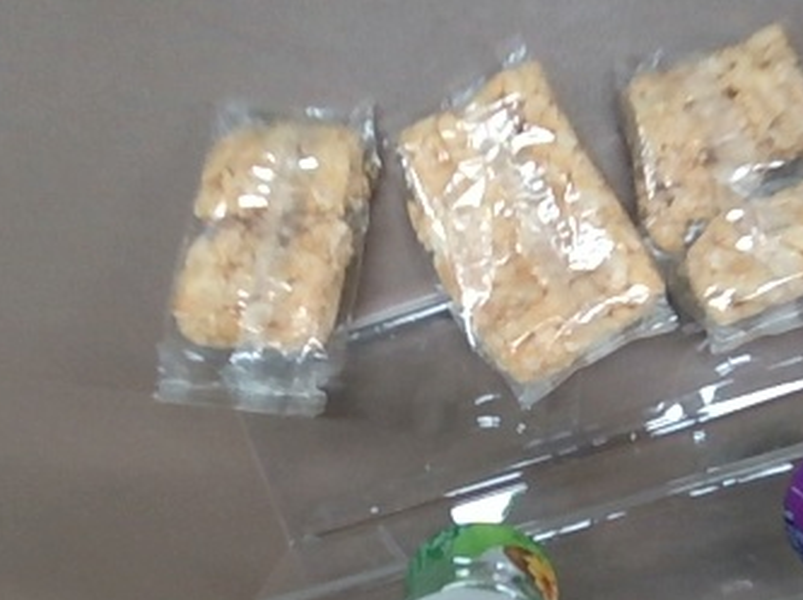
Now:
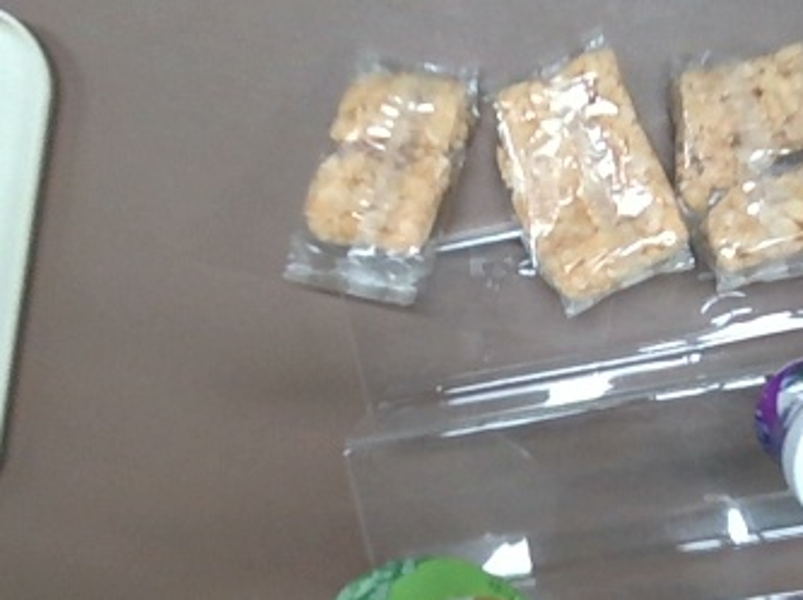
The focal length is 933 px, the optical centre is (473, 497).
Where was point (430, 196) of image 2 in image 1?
[327, 274]
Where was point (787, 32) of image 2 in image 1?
[757, 12]
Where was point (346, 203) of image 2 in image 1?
[222, 296]
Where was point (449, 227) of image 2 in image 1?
[360, 307]
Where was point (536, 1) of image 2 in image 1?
[435, 13]
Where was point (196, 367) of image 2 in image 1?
[76, 512]
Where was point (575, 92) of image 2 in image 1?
[496, 121]
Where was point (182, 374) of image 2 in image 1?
[59, 522]
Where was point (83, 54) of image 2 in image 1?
out of view
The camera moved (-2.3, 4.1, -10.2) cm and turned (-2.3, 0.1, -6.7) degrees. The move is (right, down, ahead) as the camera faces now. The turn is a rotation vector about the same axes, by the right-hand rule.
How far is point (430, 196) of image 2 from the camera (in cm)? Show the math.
Same point in image 1: (327, 274)
Lens distortion: small
Without the rotation = (327, 274) rotated by (2.3, -0.1, 6.7) degrees = (353, 218)
Disparity in x = 353 - 430 = -77 px
Pixels from centre = 353 - 473 = -120 px
Depth = (focal length * move right - pixels from centre * move ahead) / disparity = (933 * (-2.3) - (-120) * (-10.2)) / (-77) = (-2145.9 - 1224) / (-77) = -3369.9 / (-77) = 43.8 cm
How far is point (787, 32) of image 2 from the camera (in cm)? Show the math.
Same point in image 1: (757, 12)
Lens distortion: small
Without the rotation = (757, 12) rotated by (2.3, -0.1, 6.7) degrees = (819, 1)
Disparity in x = 819 - 787 = 32 px
Pixels from centre = 819 - 473 = 346 px
Depth = (focal length * move right - pixels from centre * move ahead) / disparity = (933 * (-2.3) - 346 * (-10.2)) / 32 = (-2145.9 - (-3529.2)) / 32 = 1383.3 / 32 = 43.2 cm
